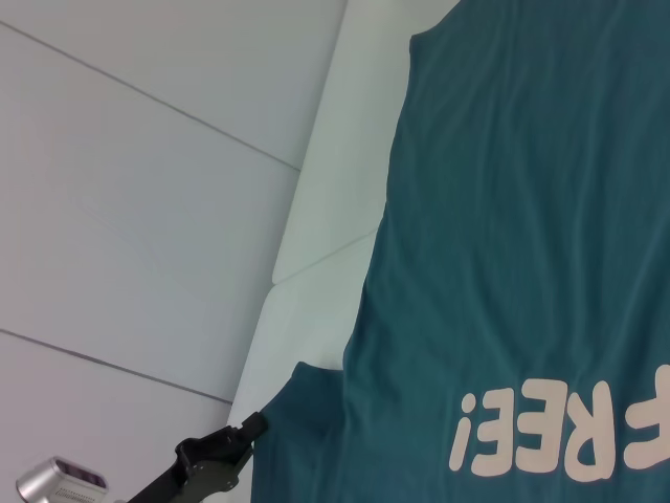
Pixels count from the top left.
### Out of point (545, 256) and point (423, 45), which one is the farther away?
point (423, 45)

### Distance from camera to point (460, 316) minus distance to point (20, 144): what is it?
-38 centimeters

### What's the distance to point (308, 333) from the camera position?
75 centimeters

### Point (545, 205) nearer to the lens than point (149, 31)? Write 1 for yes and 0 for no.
1

